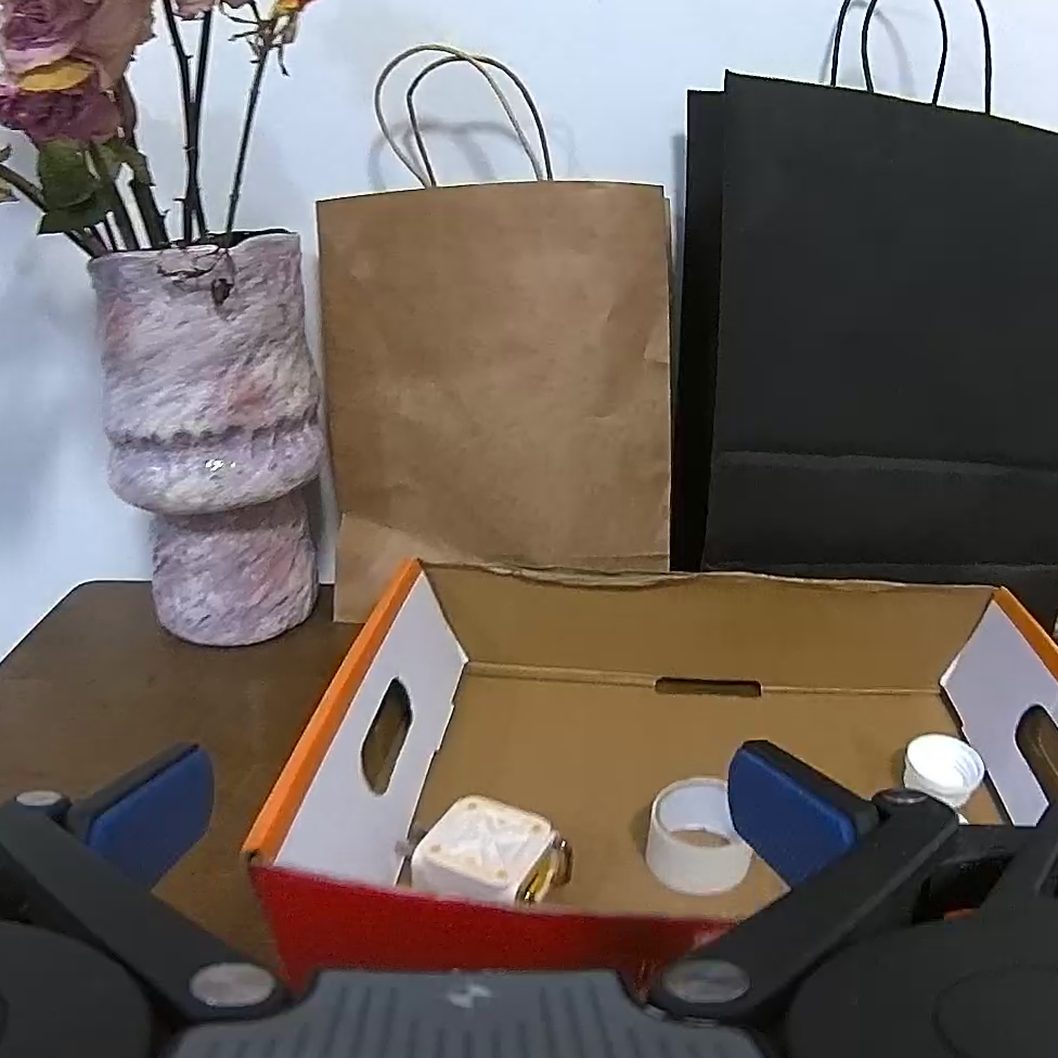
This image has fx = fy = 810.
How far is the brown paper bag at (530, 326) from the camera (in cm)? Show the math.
Physical span: about 20.4 cm
Opposite edges: (323, 336), (666, 321)
Apparent span = sqrt((666 - 323)^2 + (336 - 321)^2) = 343 px
Depth = focal length * physical span / apparent span = 810 * 20.4 / 343 = 48.2 cm
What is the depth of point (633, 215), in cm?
42.0
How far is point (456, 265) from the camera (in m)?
0.437
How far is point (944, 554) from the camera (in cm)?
41.8
